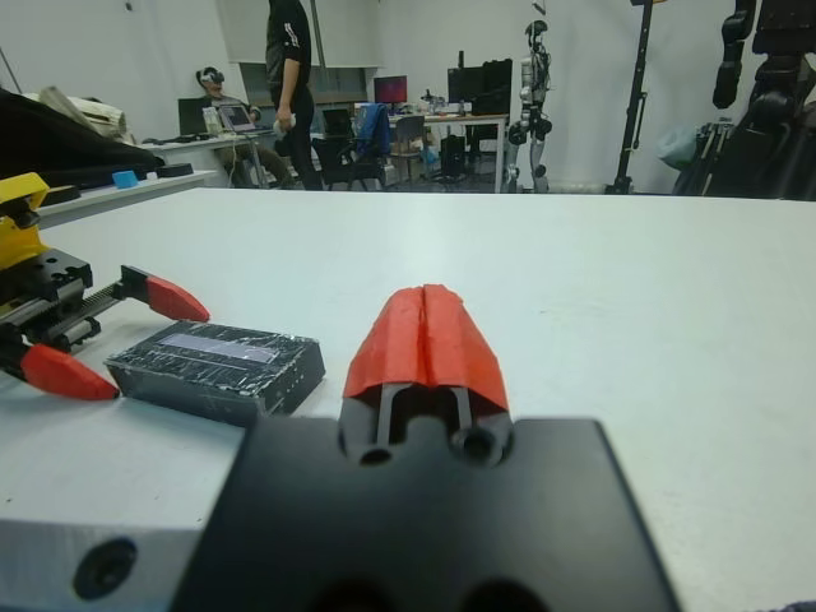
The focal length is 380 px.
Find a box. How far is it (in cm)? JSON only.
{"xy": [217, 367], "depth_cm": 20.8}
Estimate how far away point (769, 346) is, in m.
0.235
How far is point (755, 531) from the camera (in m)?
0.139
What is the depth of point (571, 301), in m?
0.301
